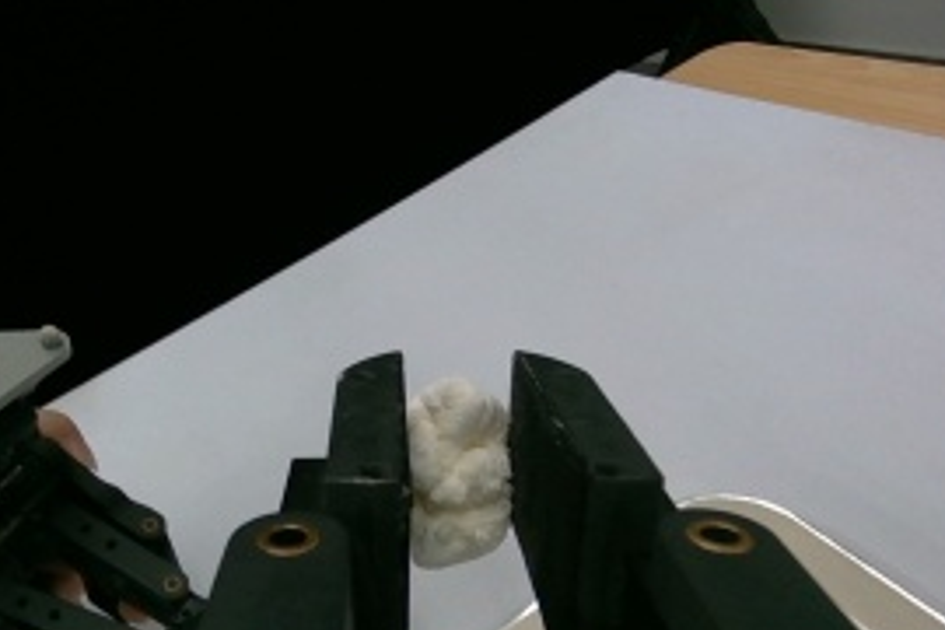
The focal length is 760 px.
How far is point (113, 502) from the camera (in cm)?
22.5
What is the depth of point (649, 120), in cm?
49.9
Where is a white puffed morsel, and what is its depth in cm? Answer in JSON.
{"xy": [453, 414], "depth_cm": 9.7}
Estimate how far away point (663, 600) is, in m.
0.067
